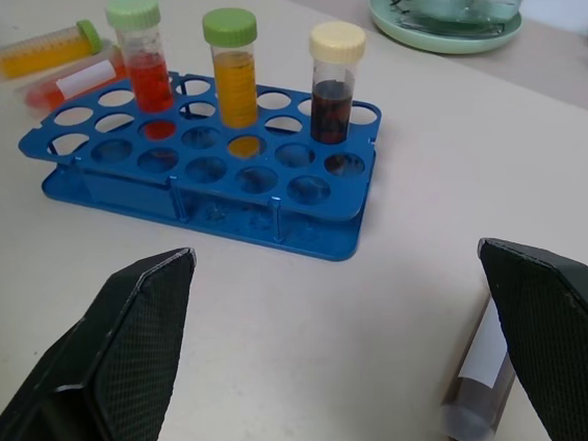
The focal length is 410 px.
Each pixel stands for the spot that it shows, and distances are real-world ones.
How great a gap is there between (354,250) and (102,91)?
0.24 metres

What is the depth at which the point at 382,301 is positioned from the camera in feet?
0.83

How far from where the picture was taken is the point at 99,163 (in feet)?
0.90

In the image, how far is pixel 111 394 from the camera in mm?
60

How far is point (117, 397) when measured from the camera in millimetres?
62

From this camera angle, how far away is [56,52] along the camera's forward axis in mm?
437

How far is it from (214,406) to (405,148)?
0.25 metres

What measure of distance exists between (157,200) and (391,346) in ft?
0.58

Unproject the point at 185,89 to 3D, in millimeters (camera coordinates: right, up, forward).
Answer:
(-91, 111, 357)

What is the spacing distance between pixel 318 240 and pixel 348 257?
2.3cm

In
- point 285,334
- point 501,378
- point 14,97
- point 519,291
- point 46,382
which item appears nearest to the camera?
point 46,382

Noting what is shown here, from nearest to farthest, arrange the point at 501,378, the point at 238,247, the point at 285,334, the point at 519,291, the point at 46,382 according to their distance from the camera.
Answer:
the point at 46,382 < the point at 519,291 < the point at 501,378 < the point at 285,334 < the point at 238,247

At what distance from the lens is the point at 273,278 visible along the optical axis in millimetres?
265

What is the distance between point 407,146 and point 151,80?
0.692ft

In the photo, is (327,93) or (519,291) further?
(327,93)

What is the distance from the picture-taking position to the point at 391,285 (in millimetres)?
262

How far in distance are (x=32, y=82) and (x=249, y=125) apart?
10.33 inches

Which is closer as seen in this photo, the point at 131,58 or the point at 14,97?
the point at 131,58

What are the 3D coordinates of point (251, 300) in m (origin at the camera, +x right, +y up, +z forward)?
(-0.025, -0.049, 0.254)

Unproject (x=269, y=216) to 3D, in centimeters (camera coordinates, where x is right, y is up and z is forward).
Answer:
(-1.7, 0.2, 29.1)

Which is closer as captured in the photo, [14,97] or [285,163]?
[285,163]

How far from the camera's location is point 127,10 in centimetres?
26.5

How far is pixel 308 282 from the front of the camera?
0.865 feet
